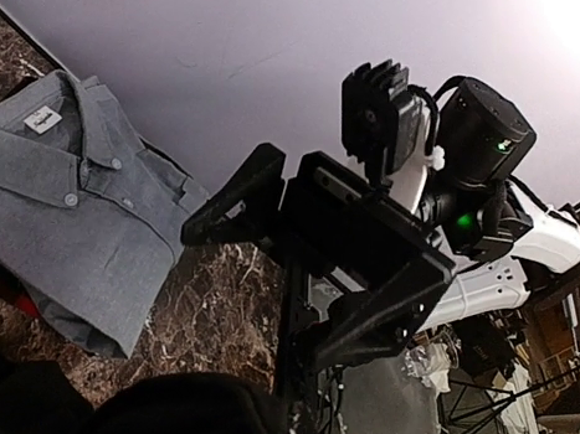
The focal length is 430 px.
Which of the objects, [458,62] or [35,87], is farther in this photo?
[458,62]

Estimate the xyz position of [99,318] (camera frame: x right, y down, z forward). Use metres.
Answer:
(-0.144, 0.079, 0.297)

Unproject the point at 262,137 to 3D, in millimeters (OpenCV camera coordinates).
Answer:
(-40, -118, 620)

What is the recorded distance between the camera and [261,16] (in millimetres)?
504

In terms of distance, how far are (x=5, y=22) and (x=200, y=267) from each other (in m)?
0.42

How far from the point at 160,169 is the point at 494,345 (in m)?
3.57

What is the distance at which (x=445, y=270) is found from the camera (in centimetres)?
20.1

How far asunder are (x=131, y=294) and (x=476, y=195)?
0.28m

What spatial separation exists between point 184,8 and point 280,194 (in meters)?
0.37

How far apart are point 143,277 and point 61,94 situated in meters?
0.21

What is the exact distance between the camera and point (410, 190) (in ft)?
0.80

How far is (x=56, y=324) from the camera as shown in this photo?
1.014 feet

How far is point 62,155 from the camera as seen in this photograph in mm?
338

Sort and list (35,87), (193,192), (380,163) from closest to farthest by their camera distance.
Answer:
(380,163)
(35,87)
(193,192)

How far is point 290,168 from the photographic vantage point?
65.2 cm

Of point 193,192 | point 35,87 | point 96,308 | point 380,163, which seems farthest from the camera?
point 193,192

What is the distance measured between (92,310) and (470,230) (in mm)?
296

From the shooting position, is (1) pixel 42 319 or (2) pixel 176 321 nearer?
(1) pixel 42 319

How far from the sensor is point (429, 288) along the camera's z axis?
196mm

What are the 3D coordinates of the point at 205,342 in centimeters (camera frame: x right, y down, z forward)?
(-9.6, 14.5, 46.9)

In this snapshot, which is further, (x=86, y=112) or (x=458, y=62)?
(x=458, y=62)

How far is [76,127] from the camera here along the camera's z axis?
37.9 cm

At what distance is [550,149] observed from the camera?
23.47 inches
